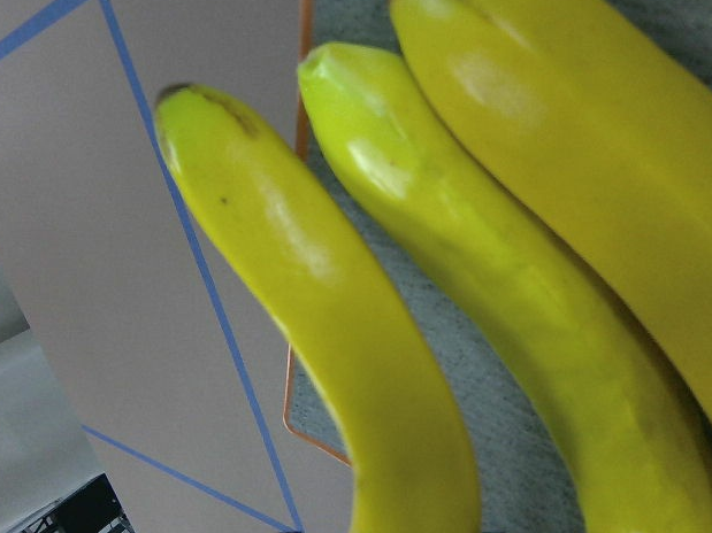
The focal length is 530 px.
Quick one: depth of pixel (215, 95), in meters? It's 0.128 meters away.
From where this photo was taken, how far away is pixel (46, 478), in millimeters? 1134 millimeters.
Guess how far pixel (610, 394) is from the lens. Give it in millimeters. Estimated at 119 millimeters.
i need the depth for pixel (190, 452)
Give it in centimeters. That's 48.5 centimeters.
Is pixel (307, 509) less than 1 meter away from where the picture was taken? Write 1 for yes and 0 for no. 1
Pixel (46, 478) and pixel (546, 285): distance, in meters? roughly 1.316 meters
